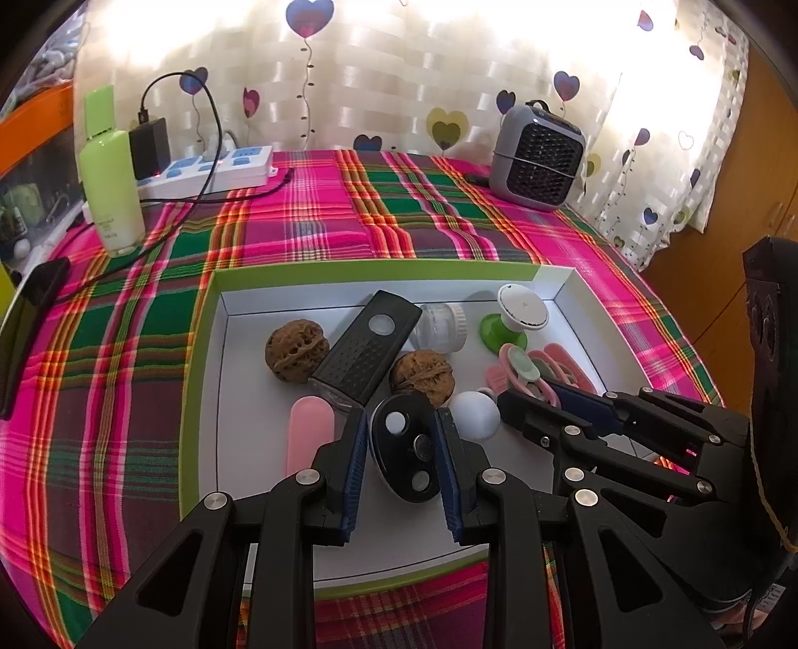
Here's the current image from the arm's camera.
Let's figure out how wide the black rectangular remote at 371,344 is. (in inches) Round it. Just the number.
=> 1
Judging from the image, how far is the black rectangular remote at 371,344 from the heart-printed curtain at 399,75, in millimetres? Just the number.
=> 426
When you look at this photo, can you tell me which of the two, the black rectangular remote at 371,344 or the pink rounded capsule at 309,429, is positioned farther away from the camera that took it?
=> black rectangular remote
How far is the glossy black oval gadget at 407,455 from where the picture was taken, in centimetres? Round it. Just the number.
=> 11
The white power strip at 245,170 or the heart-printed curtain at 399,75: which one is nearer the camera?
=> white power strip
